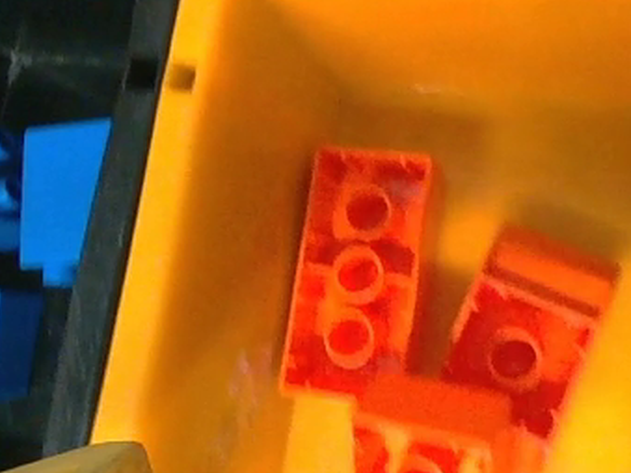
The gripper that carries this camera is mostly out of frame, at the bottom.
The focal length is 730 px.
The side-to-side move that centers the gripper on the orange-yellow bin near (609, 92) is 2 inches to the right.
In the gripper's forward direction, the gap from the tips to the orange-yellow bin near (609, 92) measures 4 inches.
